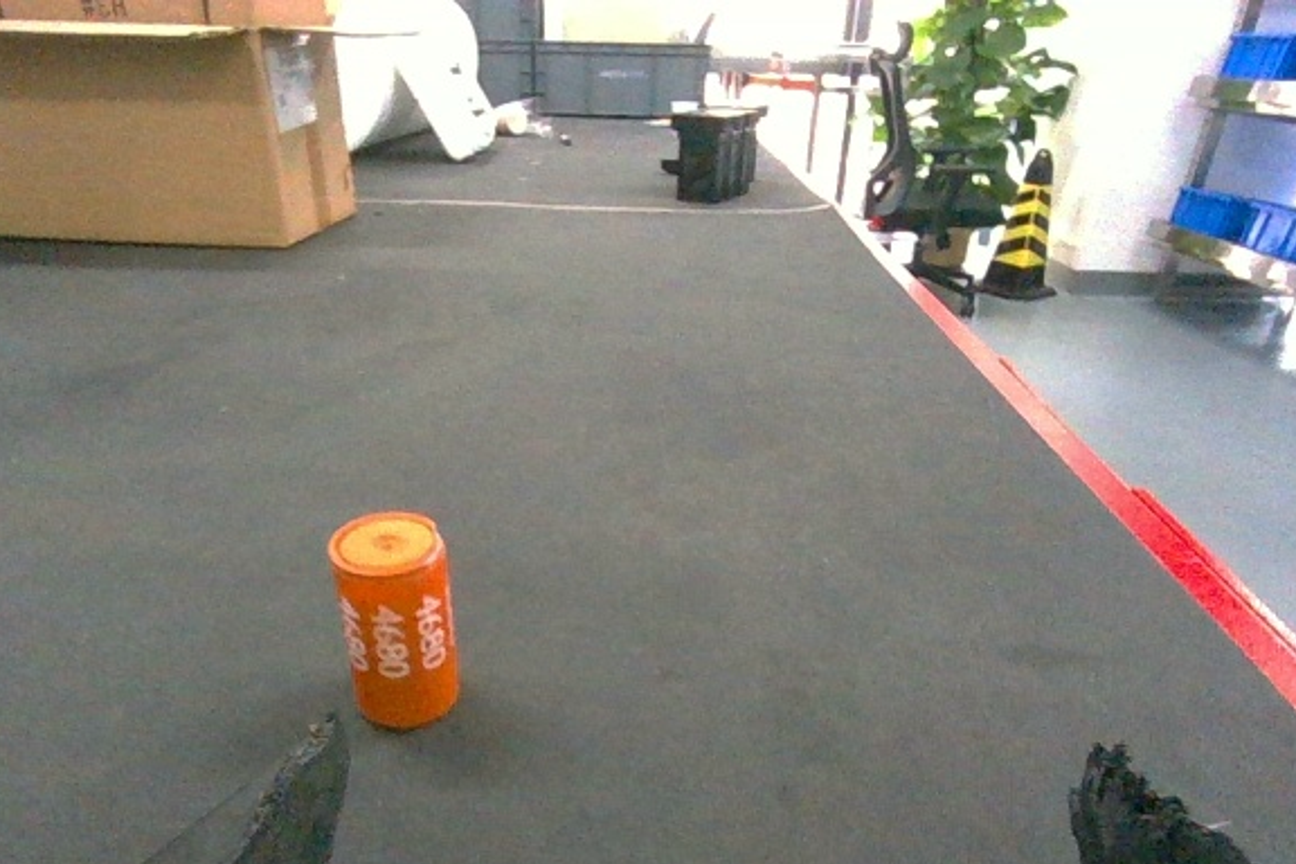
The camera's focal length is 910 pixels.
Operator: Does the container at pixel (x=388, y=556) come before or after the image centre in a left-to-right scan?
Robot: before
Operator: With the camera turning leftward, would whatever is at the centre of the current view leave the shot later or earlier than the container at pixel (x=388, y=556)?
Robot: earlier
